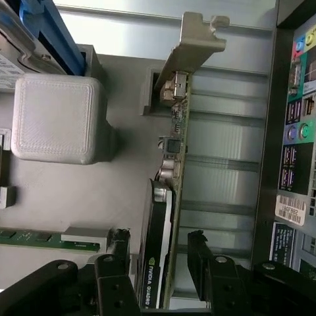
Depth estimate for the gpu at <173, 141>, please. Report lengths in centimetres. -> 15.8
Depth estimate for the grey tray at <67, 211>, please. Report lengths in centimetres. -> 22.6
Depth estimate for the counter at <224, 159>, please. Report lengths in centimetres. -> 23.8
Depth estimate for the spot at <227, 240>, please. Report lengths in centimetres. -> 23.8
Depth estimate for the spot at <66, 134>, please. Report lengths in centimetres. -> 8.4
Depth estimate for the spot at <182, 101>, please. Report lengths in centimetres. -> 15.8
